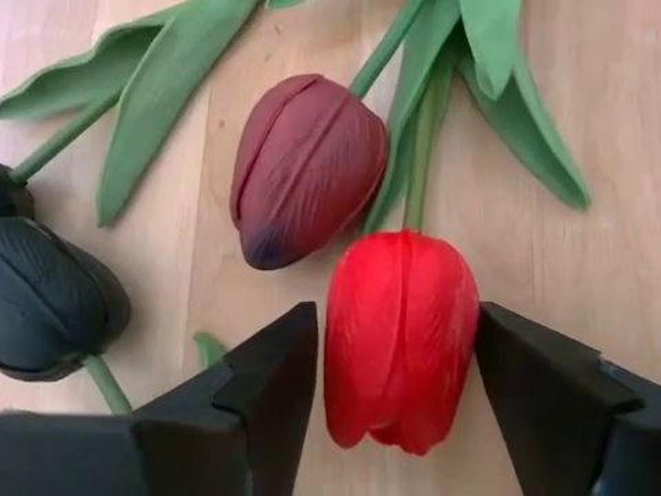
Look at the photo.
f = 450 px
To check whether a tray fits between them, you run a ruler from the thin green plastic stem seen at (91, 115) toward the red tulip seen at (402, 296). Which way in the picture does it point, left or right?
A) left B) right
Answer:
B
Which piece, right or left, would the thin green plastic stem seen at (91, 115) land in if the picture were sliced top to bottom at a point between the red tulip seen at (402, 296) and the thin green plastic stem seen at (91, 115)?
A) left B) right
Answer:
A
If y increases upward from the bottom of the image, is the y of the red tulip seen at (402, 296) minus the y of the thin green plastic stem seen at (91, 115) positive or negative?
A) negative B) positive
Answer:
A
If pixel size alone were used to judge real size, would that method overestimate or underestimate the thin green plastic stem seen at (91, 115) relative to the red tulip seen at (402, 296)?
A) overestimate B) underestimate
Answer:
B
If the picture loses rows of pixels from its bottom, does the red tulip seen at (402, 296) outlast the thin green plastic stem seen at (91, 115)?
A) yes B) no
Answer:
B
